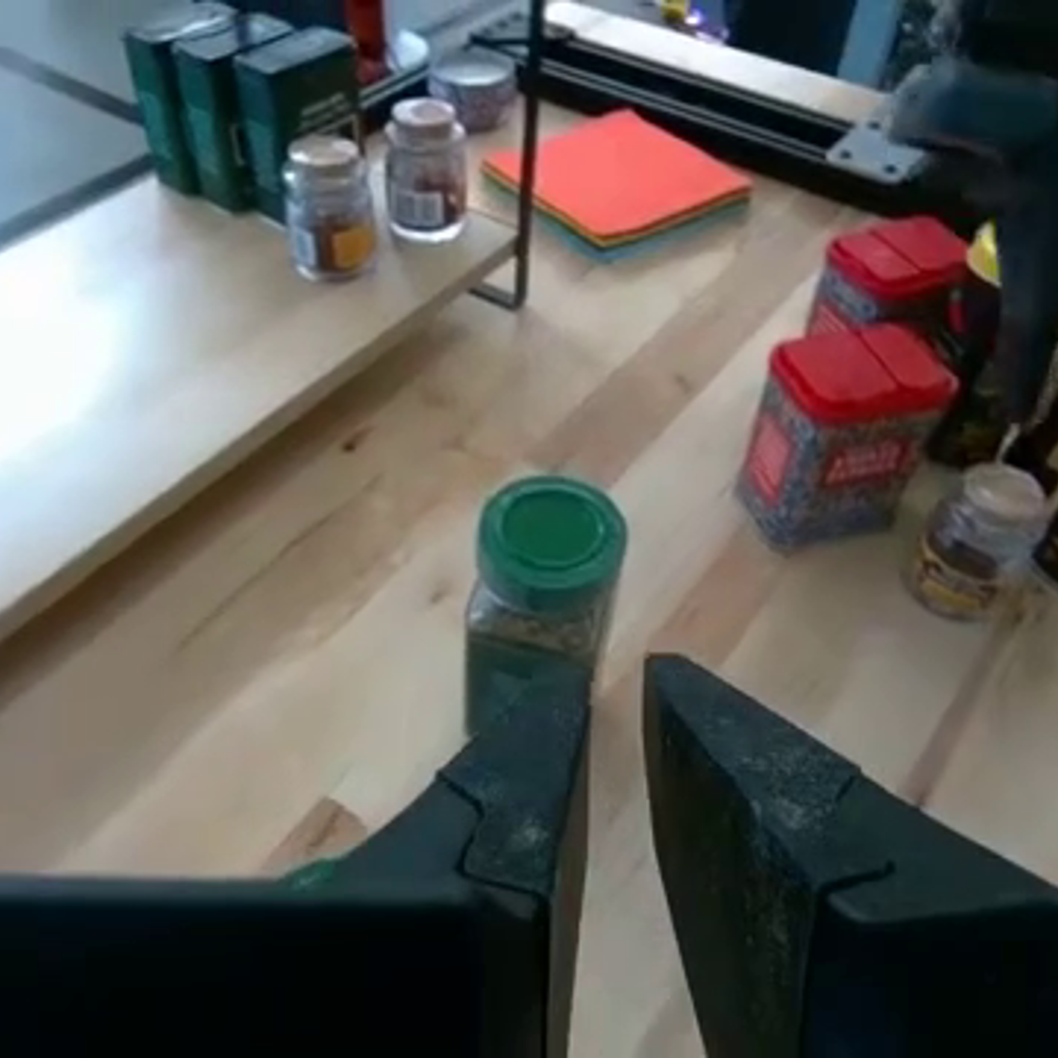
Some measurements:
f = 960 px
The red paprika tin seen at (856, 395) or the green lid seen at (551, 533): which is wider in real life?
The red paprika tin.
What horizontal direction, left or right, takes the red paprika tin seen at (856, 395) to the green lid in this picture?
Left.
